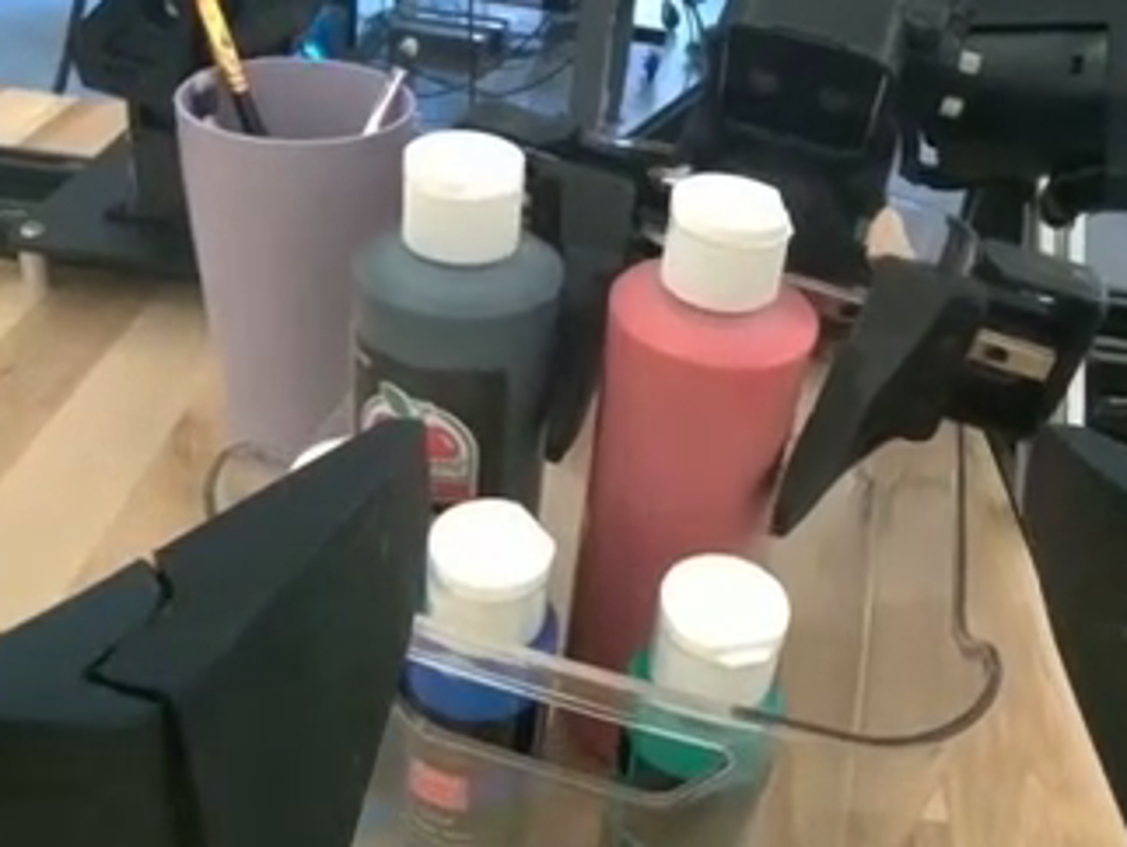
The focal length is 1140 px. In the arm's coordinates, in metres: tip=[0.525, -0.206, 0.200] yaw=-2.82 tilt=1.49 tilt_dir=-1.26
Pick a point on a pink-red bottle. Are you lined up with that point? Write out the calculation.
Pink-red bottle: pixel (708, 334)
Where the gripper would land if lowered straight down: below the image
Offset right in the image: about 0.012 m
Offset up in the image: about 0.116 m
Image right, in the arm's axes = (cos(yaw), sin(yaw)) = (cos(-2.82), sin(-2.82)) = (-0.949, -0.316)
Image up, in the arm's axes = (-sin(yaw), cos(yaw)) = (0.316, -0.949)
Move = offset right * image right + offset up * image up = 0.012 * (-0.949, -0.316) + 0.116 * (0.316, -0.949) = (0.025, -0.114) m
Target = tip + move = (0.525, -0.206) + (0.025, -0.114) = (0.550, -0.320) m
Length of the move = sqrt(0.025^2 + (-0.114)^2) = 0.117 m
Lined up (within 0.02 m)? 0.117 >= 0.02, so no
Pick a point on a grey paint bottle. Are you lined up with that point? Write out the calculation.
Grey paint bottle: pixel (460, 278)
Where the gripper would land if lowered straight down: below the image
Offset right in the image: about -0.042 m
Offset up in the image: about 0.137 m
Image right, in the arm's axes = (cos(yaw), sin(yaw)) = (cos(-2.82), sin(-2.82)) = (-0.949, -0.316)
Image up, in the arm's axes = (-sin(yaw), cos(yaw)) = (0.316, -0.949)
Move = offset right * image right + offset up * image up = -0.042 * (-0.949, -0.316) + 0.137 * (0.316, -0.949) = (0.083, -0.117) m
Target = tip + move = (0.525, -0.206) + (0.083, -0.117) = (0.608, -0.323) m
Length of the move = sqrt(0.083^2 + (-0.117)^2) = 0.143 m
Lined up (within 0.02 m)? 0.143 >= 0.02, so no
